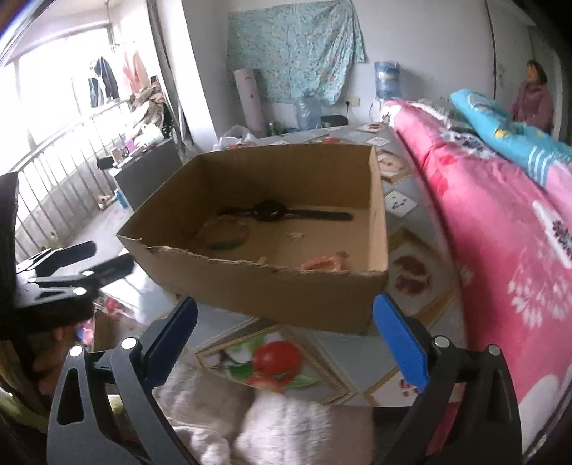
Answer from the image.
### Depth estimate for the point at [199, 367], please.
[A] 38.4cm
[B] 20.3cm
B

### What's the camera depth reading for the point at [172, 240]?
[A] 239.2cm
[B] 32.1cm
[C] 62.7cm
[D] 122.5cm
B

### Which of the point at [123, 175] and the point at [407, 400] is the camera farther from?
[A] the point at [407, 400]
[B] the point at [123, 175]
B

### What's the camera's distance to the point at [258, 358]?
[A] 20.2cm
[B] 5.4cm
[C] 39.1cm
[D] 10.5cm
A

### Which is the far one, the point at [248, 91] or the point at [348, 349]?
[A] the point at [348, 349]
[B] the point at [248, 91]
B

